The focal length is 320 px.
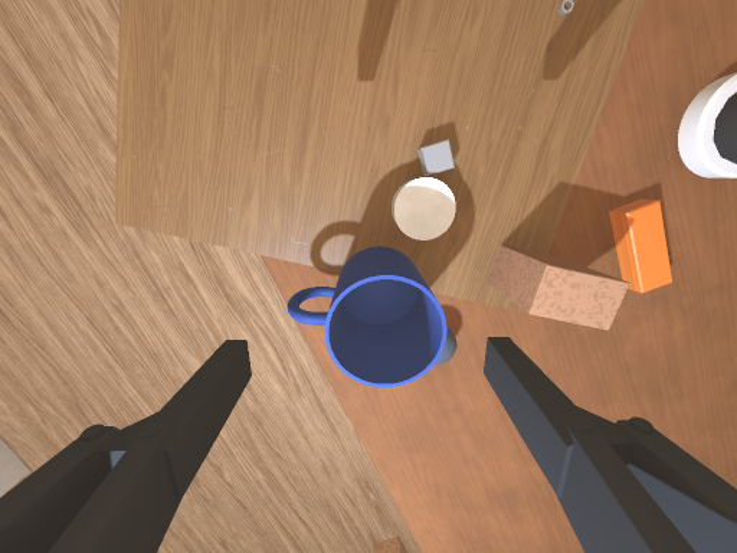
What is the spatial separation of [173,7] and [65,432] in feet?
5.746

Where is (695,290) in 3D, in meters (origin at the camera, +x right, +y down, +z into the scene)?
(0.348, 0.015, 0.340)

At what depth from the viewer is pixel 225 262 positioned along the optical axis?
114.1 centimetres

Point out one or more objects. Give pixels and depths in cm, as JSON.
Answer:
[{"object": "cap", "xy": [423, 208], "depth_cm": 28.3}, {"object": "block", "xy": [436, 157], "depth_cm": 27.9}, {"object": "nut", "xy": [569, 7], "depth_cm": 26.9}, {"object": "box", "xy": [557, 288], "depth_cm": 24.4}, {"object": "mug", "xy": [379, 318], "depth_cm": 34.0}]

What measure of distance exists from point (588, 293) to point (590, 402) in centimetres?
20.9

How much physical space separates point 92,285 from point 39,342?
1.100 feet

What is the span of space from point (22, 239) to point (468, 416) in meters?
1.542

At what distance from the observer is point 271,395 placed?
1287 mm

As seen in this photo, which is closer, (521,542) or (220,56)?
(220,56)

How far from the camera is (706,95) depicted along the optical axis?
28.1cm

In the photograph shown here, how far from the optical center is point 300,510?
56.94 inches

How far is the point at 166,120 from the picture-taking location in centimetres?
29.1

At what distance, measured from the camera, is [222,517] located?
4.767 ft

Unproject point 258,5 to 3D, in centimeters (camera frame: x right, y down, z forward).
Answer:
(-9.2, -22.8, 26.8)

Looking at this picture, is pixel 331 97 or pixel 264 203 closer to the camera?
pixel 331 97

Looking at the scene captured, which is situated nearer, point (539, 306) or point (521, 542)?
point (539, 306)

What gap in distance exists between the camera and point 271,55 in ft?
0.912

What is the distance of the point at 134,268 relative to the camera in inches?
45.02
